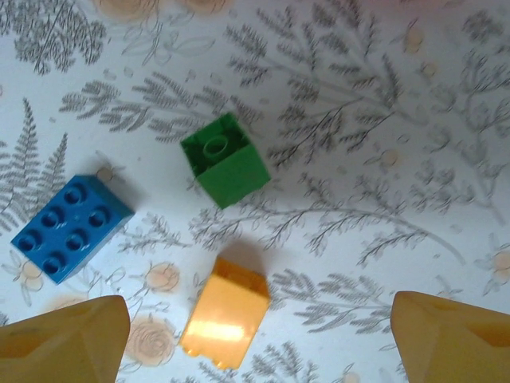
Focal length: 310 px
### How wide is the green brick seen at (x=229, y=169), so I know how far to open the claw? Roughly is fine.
30 millimetres.

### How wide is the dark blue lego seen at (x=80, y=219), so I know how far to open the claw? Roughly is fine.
33 millimetres.

